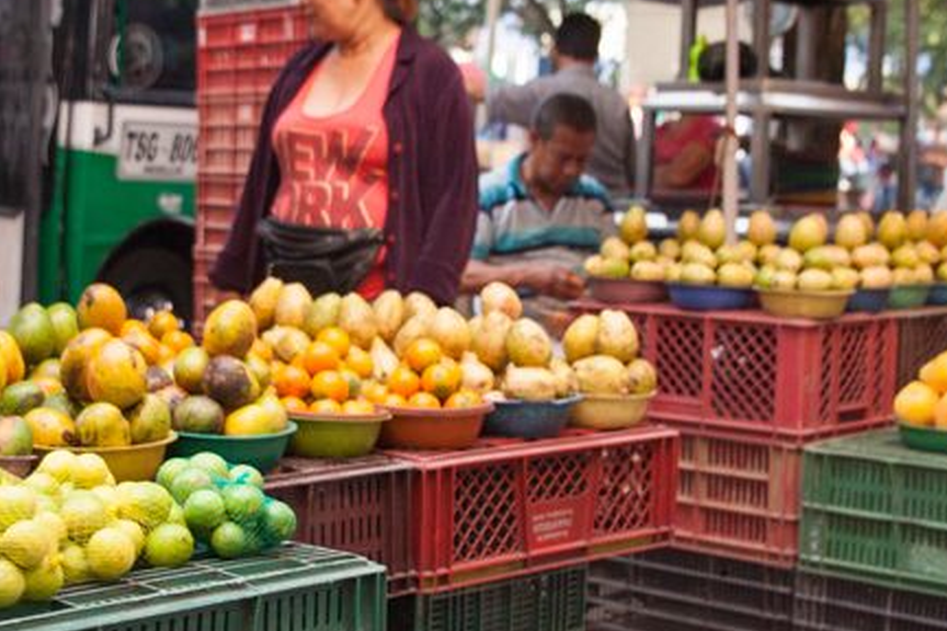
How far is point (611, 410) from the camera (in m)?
4.594
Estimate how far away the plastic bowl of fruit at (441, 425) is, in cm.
420.3
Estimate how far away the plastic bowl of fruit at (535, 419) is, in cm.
439.5
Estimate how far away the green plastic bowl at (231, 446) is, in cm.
376.6
